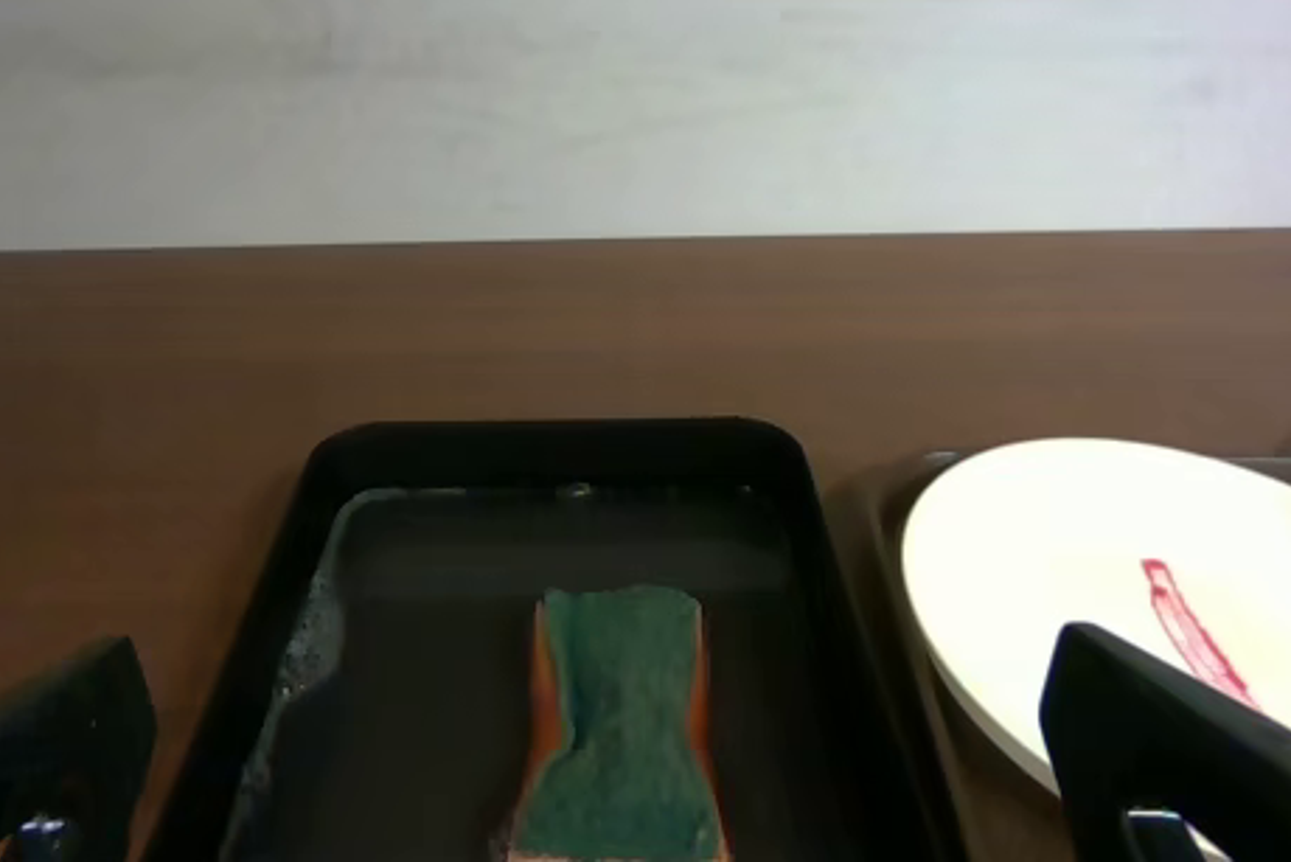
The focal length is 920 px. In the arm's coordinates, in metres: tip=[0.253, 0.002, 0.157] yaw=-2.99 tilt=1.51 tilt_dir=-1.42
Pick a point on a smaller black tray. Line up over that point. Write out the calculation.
Smaller black tray: pixel (453, 515)
Where the gripper would land: below the image
Error right in the image ≈ -0.060 m
Error up in the image ≈ 0.221 m
Image right, in the arm's axes = (cos(yaw), sin(yaw)) = (cos(-2.99), sin(-2.99)) = (-0.989, -0.151)
Image up, in the arm's axes = (-sin(yaw), cos(yaw)) = (0.151, -0.989)
Move = error right * image right + error up * image up = -0.060 * (-0.989, -0.151) + 0.221 * (0.151, -0.989) = (0.093, -0.210) m
Goal = tip + move = (0.253, 0.002) + (0.093, -0.210) = (0.346, -0.208) m
Distance to move = sqrt(0.093^2 + (-0.210)^2) = 0.230 m
Lined up already (within 0.02 m)? 0.230 >= 0.02, so no
